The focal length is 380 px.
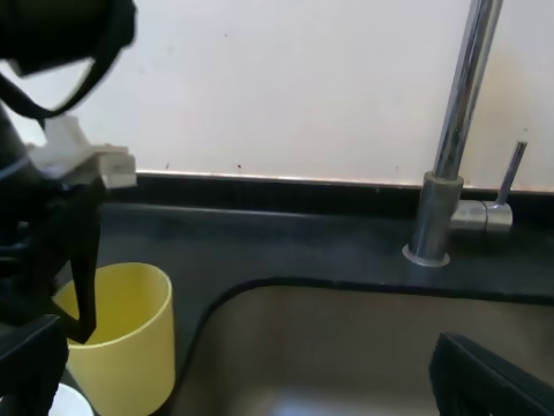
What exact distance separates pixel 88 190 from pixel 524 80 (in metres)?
0.47

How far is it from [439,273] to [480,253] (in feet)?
0.24

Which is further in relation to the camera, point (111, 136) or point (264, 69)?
point (111, 136)

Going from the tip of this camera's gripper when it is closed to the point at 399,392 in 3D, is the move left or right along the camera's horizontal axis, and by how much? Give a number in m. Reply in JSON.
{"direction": "right", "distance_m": 0.104}

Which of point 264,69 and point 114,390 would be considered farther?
point 264,69

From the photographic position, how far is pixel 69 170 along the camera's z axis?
20.4 centimetres

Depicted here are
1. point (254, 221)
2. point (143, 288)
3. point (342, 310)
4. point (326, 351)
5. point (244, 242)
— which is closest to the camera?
point (143, 288)

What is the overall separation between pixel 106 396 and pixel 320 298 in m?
0.21

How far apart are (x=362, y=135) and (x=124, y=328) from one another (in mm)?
352

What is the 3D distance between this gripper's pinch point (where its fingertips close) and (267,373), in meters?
0.24

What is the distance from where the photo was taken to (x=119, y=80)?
46.6 centimetres

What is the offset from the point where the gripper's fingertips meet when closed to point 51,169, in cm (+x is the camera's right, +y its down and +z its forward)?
(-11.5, -5.7, 9.9)

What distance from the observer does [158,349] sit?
0.22 meters

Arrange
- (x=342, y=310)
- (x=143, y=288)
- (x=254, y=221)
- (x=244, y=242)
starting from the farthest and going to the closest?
(x=254, y=221) > (x=244, y=242) > (x=342, y=310) > (x=143, y=288)

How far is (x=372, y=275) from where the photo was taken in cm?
39.3

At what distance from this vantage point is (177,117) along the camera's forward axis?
482 mm

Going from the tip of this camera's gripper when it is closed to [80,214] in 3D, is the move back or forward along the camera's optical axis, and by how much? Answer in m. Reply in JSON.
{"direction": "forward", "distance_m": 0.090}

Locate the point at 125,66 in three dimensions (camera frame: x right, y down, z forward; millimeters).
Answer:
(-189, -176, 457)

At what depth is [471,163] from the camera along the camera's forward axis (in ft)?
1.61

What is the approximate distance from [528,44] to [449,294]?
285 mm

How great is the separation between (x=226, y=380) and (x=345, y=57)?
36.1 cm

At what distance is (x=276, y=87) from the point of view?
458mm

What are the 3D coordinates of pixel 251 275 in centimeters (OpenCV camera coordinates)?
(-2.7, 6.9, 38.7)

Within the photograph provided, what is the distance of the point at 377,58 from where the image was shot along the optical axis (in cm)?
43.8

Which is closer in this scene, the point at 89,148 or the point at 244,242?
the point at 89,148

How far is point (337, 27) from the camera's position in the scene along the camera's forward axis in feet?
1.40

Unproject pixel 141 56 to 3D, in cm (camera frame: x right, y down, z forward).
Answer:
(-16.6, -18.6, 45.1)
